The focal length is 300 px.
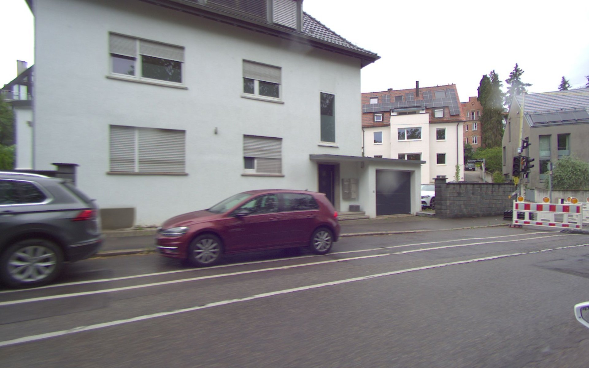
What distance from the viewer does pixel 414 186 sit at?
51.7 ft

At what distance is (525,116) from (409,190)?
29.0 m

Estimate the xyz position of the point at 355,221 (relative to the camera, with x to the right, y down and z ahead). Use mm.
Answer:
(2410, 1383, 12406)

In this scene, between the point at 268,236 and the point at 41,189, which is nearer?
the point at 41,189

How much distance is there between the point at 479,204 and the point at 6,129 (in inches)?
1164

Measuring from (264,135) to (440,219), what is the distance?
861 cm

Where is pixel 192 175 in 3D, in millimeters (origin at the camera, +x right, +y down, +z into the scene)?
(-3818, -371, 11060)

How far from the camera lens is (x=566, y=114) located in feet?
109

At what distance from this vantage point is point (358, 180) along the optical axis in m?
14.7

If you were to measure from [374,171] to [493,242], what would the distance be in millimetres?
6856

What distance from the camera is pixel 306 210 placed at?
22.3 feet

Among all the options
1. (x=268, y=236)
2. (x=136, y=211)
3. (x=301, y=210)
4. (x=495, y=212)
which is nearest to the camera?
(x=268, y=236)

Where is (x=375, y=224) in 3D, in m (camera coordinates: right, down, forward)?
(2.98, 1.41, 11.45)

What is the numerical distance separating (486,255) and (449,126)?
35.4 m

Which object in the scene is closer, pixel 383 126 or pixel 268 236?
pixel 268 236

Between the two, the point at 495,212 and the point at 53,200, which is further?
the point at 495,212

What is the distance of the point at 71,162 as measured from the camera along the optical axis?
7.75 m

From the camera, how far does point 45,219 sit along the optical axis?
4.53 meters

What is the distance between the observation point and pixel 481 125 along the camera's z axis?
218 ft

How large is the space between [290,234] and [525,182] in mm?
38192

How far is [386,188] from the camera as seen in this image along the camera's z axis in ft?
49.8

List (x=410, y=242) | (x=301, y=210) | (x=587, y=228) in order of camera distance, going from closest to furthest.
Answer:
(x=301, y=210), (x=410, y=242), (x=587, y=228)

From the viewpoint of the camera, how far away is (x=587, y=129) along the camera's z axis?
31935mm
